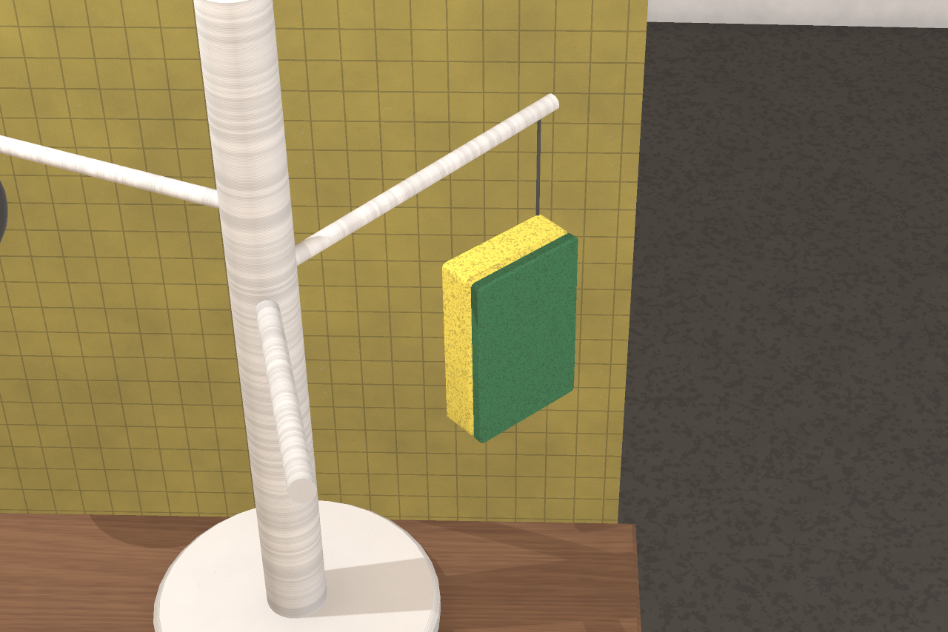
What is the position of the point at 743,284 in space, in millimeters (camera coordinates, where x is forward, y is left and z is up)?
(2351, -366, 43)

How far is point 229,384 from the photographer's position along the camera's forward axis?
3.658ft

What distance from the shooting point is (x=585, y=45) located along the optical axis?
3.127ft

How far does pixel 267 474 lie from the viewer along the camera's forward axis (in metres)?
0.70

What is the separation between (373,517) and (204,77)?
0.910 feet

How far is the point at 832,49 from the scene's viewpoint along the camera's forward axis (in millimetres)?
2848

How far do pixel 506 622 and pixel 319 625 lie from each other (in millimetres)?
84

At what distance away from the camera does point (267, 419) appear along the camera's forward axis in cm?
68.6

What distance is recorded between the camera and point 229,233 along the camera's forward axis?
0.63 meters

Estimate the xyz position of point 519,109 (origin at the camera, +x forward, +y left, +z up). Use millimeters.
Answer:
(980, -26, 117)

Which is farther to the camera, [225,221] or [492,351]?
[492,351]

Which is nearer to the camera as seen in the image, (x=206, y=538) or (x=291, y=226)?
(x=291, y=226)

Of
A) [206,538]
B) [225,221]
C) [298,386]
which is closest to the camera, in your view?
[225,221]

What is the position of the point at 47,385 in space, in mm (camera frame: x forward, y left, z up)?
(1121, 277, -45)

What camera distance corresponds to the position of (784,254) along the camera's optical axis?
2404 millimetres

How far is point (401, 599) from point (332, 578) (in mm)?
34

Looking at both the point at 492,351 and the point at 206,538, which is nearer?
the point at 492,351

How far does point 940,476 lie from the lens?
2.05m

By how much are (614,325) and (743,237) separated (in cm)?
139.7

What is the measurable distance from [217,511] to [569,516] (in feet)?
0.79

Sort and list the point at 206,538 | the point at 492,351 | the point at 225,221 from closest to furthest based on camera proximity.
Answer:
the point at 225,221 → the point at 492,351 → the point at 206,538

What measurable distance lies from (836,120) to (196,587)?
206.6 cm

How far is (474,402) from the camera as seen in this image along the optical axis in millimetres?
756
